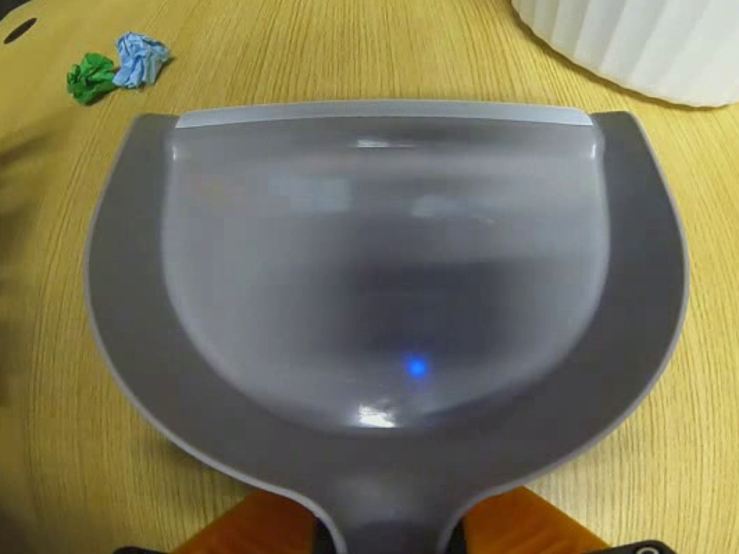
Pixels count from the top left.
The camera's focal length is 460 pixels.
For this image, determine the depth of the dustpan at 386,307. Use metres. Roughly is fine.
0.15 metres
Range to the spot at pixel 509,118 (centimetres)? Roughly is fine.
16 centimetres
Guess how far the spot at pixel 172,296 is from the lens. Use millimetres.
153 millimetres
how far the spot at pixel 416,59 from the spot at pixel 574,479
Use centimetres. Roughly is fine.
24 centimetres
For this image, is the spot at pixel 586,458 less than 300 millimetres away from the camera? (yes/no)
Yes
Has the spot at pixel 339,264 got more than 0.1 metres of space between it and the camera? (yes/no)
Yes
